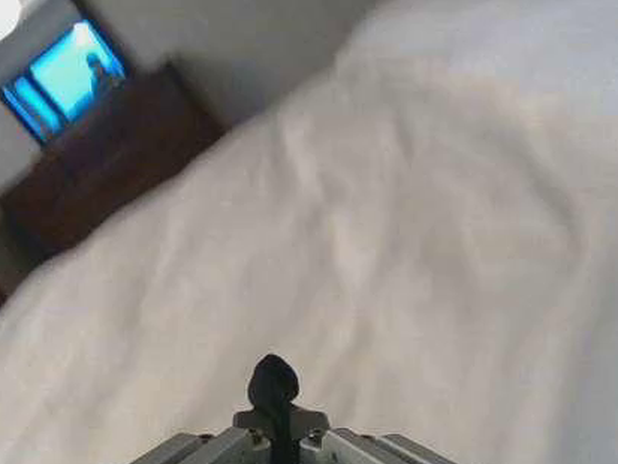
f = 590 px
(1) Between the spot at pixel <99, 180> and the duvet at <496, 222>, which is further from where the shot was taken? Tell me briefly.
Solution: Farther: the spot at pixel <99, 180>
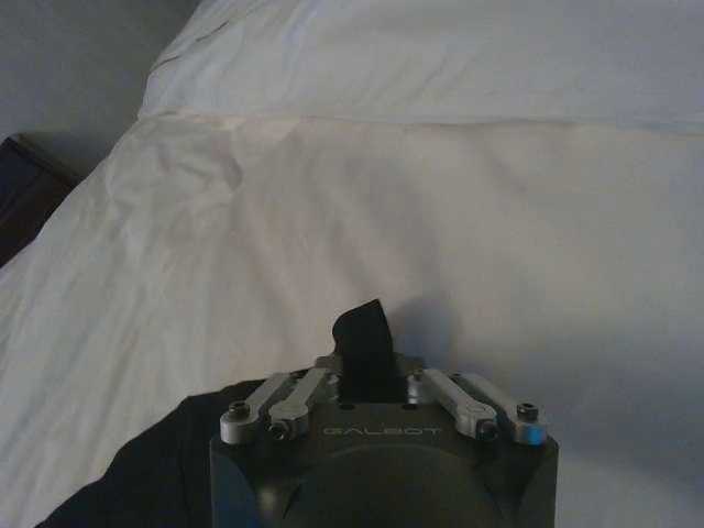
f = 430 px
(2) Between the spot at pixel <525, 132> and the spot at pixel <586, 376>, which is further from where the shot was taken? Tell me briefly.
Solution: Farther: the spot at pixel <525, 132>
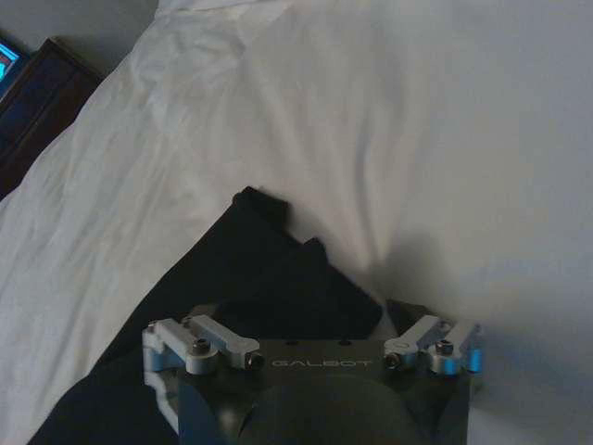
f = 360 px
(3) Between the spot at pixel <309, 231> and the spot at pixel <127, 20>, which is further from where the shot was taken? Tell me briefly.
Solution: Farther: the spot at pixel <127, 20>
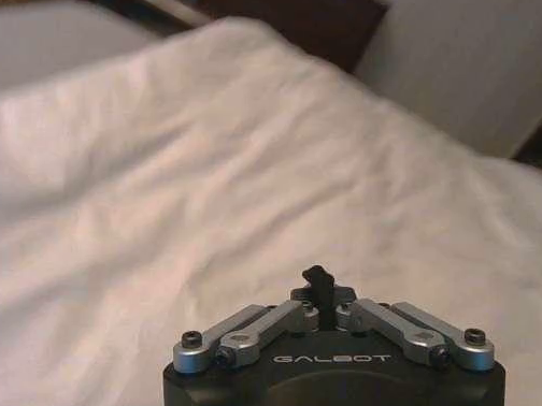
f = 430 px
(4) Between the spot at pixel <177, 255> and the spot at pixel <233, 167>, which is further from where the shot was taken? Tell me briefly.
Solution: Farther: the spot at pixel <233, 167>
